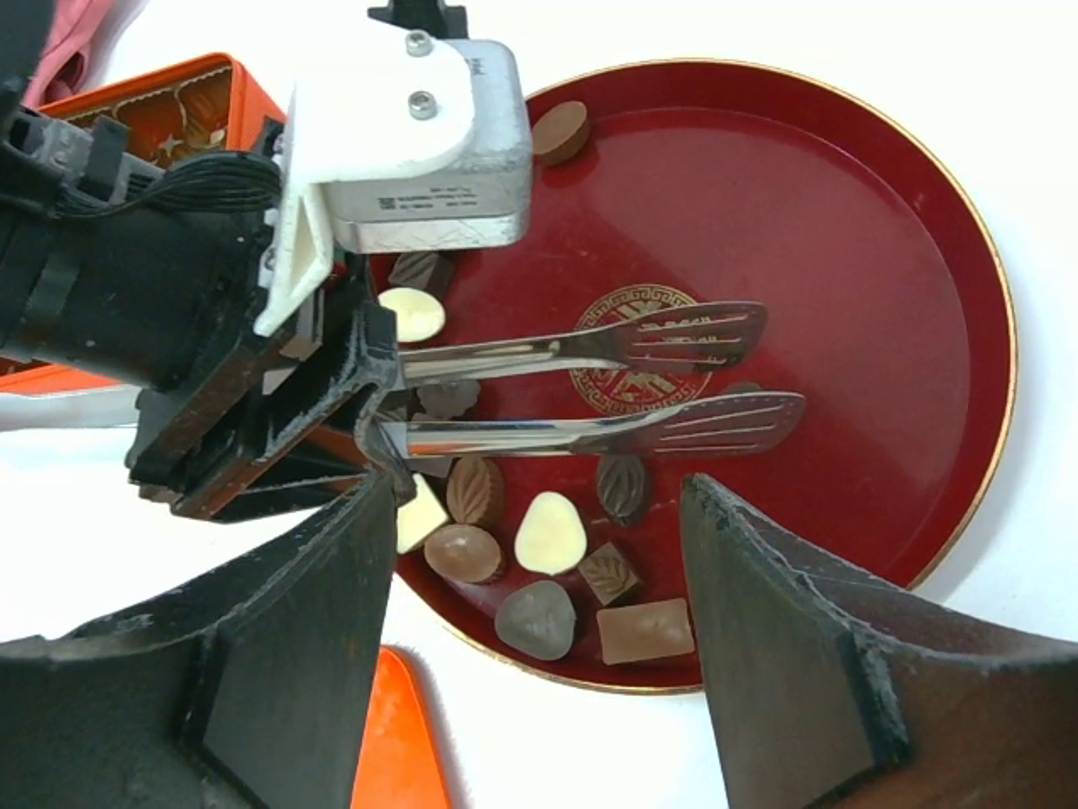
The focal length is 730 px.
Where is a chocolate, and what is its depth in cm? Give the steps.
Location: (643, 630)
Opposite edges: (641, 605), (650, 659)
Size in pixels = sqrt((650 - 641)^2 + (659 - 605)^2) = 55 px
Actual size ≈ 2.1 cm
Distance = focal length * actual size / size in pixels = 730 * 2.1 / 55 = 27.9 cm
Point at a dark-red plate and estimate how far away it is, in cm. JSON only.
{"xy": [748, 192], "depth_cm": 36.0}
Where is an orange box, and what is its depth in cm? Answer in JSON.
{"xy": [195, 107], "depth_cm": 43.4}
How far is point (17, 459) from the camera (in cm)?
43.0
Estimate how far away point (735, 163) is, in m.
0.367
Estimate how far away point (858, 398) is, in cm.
31.3
